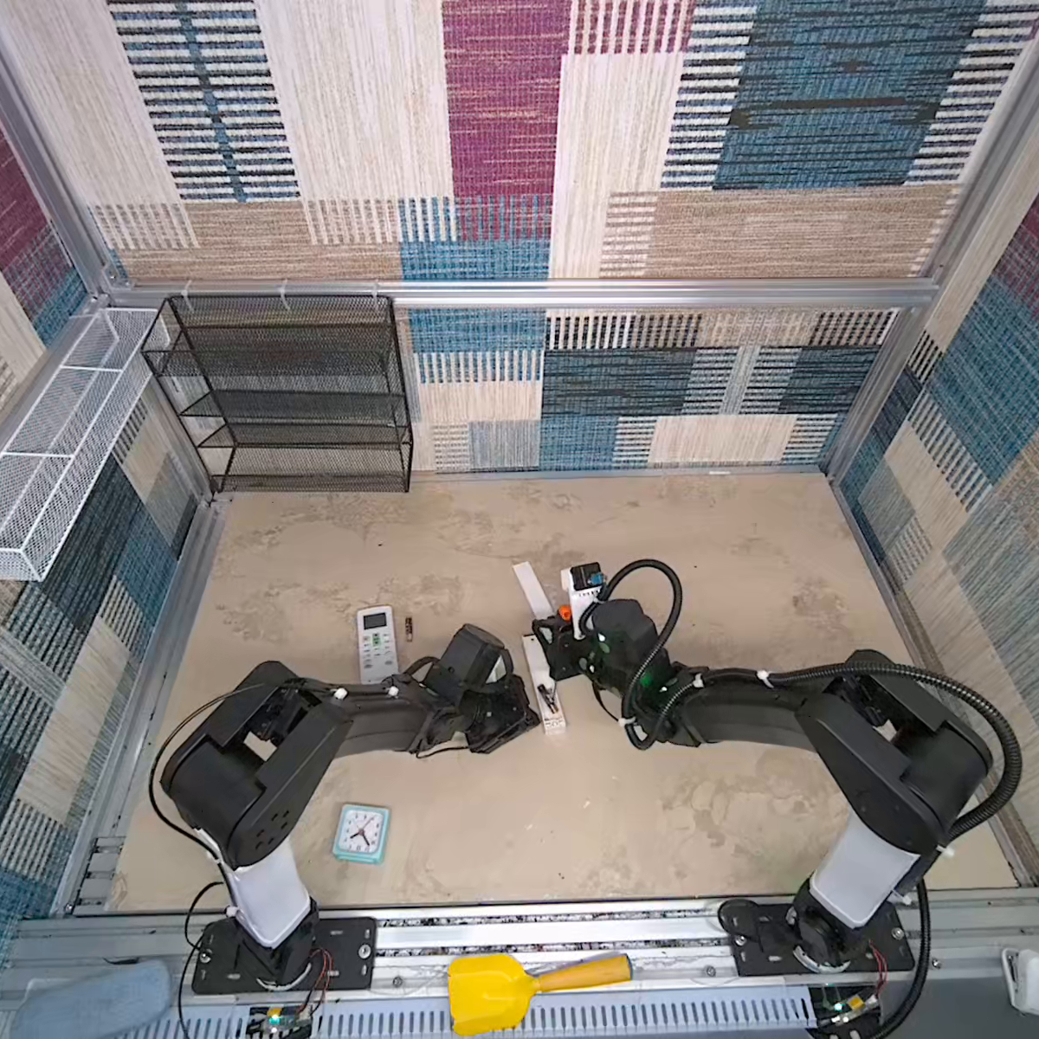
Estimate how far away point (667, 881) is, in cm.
80.0
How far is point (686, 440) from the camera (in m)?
1.25
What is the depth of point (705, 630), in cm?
103.2
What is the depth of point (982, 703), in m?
0.45
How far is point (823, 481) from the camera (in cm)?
125.7
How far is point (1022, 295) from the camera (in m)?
0.83
